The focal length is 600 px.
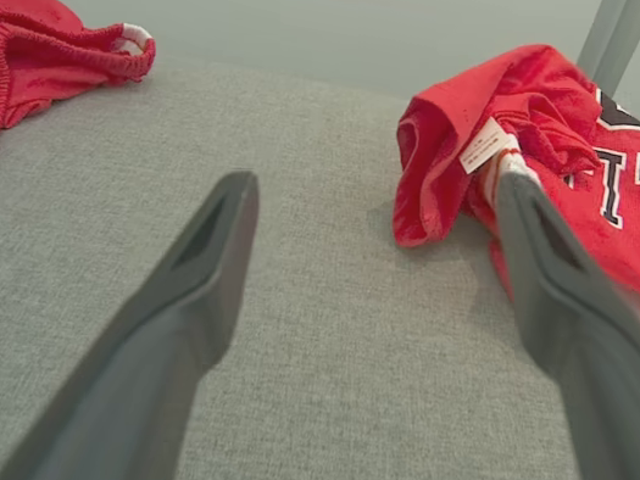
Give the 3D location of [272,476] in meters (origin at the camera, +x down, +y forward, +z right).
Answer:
(0.081, 0.219, -0.016)

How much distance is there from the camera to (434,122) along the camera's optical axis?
0.878 feet

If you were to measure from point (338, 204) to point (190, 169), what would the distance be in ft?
0.282

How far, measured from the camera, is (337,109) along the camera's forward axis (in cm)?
42.9

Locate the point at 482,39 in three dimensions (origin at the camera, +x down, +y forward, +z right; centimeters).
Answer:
(-25.8, 73.0, 20.9)

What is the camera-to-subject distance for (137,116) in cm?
37.8

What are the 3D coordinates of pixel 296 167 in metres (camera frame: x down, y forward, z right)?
(-0.044, 0.356, -0.014)

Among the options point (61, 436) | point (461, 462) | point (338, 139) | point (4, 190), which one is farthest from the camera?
point (338, 139)

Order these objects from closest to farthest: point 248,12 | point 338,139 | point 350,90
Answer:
point 338,139
point 350,90
point 248,12

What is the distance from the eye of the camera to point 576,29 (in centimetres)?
71.2

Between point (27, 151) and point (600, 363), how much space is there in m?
0.334

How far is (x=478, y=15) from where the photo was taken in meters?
0.712

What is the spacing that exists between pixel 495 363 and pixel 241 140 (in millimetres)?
200

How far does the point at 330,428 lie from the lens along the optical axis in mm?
234

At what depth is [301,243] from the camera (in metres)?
0.304

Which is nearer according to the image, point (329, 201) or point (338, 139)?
point (329, 201)

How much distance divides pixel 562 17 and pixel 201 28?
46.3 cm

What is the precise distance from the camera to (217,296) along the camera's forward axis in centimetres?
8.4

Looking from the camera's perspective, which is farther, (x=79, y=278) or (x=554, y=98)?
(x=554, y=98)

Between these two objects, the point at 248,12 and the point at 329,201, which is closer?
the point at 329,201

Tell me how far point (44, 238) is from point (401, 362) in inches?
6.82

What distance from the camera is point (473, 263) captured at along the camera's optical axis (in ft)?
1.017

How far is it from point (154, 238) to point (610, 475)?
256mm
